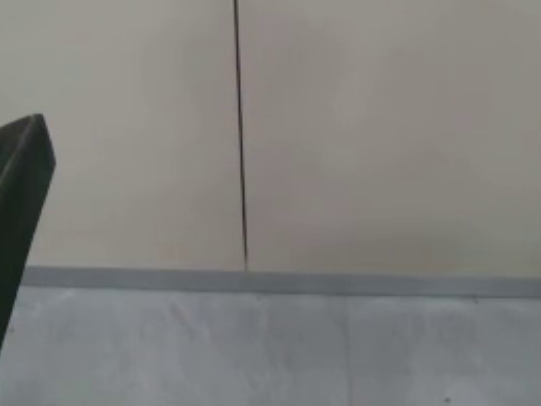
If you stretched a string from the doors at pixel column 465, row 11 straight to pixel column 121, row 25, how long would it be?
Approximately 27.6cm.
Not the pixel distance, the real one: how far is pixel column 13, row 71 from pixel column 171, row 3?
Approximately 16.1cm.
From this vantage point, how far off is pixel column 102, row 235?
Approximately 73.3cm.
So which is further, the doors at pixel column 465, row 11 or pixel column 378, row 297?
Pixel column 378, row 297.
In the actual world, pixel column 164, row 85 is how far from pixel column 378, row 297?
Approximately 44.0cm.
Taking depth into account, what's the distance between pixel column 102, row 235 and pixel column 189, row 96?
Approximately 22.2cm.
